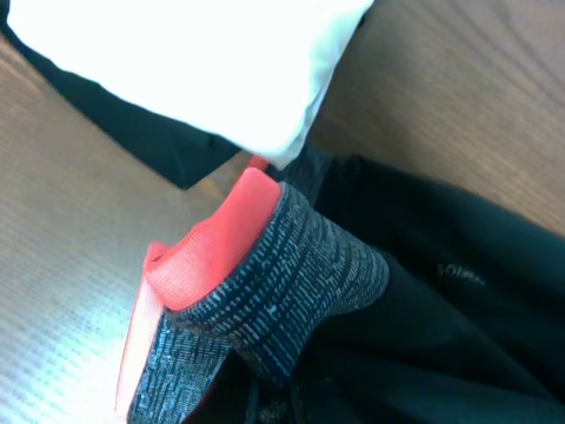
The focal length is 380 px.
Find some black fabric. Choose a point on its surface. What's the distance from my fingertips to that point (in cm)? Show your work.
Where the fingertips would meet: at (270, 348), depth ≈ 9.5 cm
Black fabric: at (178, 148), depth ≈ 24.2 cm
Forward = object depth - fingertip depth = 24.2 - 9.5 = 14.7 cm
Right of the fingertips ≈ -5.9 cm
Down from the fingertips ≈ -7.4 cm
Straight-line distance = sqrt(forward^2 + right^2 + down^2) = sqrt(14.7^2 + (-5.9)^2 + (-7.4)^2) = 17.5 cm
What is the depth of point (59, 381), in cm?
22.9
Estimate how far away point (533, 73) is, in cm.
29.3
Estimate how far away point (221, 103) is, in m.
0.197
